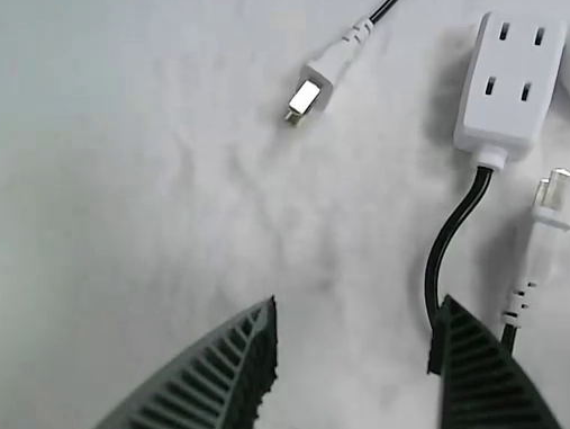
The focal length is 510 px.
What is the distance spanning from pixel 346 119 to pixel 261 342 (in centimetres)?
9.2

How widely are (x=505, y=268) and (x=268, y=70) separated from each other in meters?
0.105

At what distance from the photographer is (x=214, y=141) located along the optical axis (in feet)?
0.599

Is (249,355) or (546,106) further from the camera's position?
(546,106)

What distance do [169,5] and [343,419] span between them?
0.529 ft

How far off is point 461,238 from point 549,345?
3.9 centimetres

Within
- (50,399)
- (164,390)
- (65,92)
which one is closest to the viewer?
(164,390)

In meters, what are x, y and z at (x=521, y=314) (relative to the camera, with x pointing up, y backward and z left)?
(-0.028, -0.144, -0.067)

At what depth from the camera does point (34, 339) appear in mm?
177

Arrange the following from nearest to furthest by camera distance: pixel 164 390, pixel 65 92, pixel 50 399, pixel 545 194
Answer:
pixel 164 390 < pixel 545 194 < pixel 50 399 < pixel 65 92

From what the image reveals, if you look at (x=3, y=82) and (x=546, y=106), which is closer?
(x=546, y=106)

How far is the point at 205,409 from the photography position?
0.300 ft

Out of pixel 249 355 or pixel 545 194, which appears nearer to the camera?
pixel 249 355

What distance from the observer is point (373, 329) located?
0.521 ft

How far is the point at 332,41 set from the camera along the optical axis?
0.185 m

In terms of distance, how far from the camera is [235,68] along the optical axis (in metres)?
0.188

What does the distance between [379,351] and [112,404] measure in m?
0.087

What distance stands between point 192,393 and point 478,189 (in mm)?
107

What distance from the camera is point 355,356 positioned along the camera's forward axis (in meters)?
0.158

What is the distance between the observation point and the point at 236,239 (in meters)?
0.173

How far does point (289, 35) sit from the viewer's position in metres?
0.188

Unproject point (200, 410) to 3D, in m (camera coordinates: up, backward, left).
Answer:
(-0.035, -0.091, 0.015)

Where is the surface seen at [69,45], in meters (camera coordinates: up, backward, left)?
(0.065, -0.201, 0.084)
